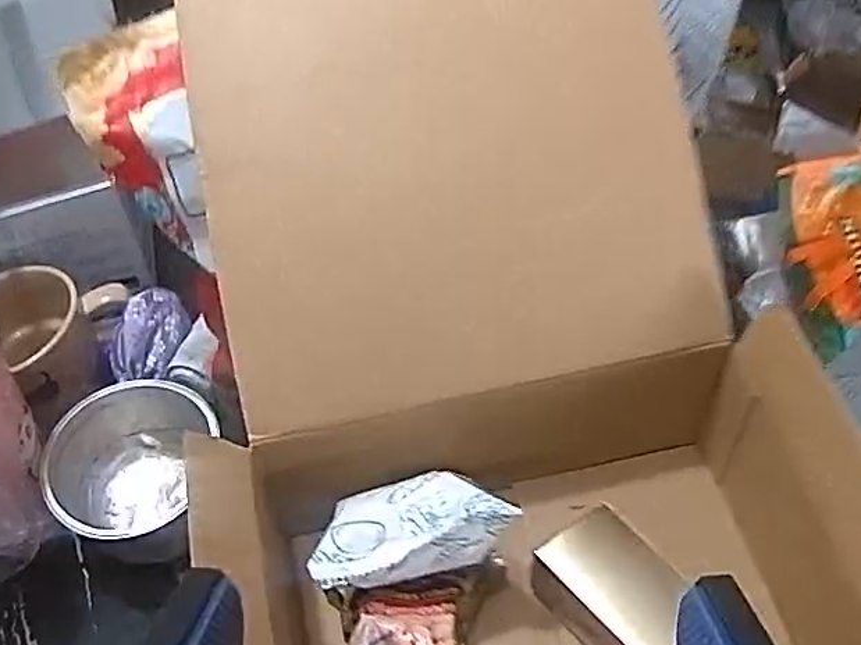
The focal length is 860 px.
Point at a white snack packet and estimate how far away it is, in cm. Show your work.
Pixel: (436, 523)
Opposite edges: (311, 553), (511, 504)
Size in pixels = √((511 - 311)² + (553 - 504)²) = 206 px
Actual size ≈ 8.5 cm
Depth = focal length × actual size / size in pixels = 860 × 8.5 / 206 = 35.5 cm
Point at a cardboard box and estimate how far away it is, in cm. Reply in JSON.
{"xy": [466, 266], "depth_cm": 37.3}
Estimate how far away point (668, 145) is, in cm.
38.4
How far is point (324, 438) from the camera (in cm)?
37.3
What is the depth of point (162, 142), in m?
0.35
